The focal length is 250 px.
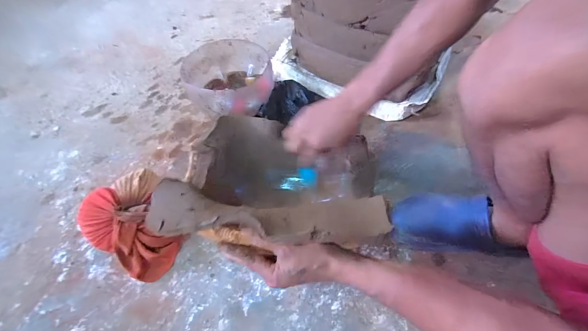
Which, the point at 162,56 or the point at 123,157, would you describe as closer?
the point at 123,157

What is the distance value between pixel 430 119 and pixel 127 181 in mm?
774

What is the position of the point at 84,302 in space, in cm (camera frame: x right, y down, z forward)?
(-39.7, 26.0, 48.0)

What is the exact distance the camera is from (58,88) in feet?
2.784

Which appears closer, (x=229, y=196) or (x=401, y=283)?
(x=401, y=283)

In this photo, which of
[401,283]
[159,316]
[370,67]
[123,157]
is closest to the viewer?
[401,283]

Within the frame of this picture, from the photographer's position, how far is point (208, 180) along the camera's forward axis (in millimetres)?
493

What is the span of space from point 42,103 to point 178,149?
0.535 m

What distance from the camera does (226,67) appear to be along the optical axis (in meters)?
0.807

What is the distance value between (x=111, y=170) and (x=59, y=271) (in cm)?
24.4

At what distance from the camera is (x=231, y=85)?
838 millimetres

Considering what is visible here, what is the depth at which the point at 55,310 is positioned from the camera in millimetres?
473

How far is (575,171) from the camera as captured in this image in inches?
7.59

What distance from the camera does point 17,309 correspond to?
47.3 cm

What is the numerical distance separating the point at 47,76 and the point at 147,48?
34.2 centimetres

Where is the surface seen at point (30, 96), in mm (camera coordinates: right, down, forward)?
(-862, -226, 831)

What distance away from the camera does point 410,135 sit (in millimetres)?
676

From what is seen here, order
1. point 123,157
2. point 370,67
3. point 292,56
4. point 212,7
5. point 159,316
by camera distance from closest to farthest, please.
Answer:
1. point 370,67
2. point 159,316
3. point 123,157
4. point 292,56
5. point 212,7

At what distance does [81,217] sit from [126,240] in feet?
0.368

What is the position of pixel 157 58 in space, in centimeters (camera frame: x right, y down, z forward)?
(-49.2, -38.4, 91.3)

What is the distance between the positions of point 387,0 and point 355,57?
18.1 cm

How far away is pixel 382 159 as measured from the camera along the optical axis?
64.1 centimetres

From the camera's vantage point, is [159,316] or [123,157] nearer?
[159,316]
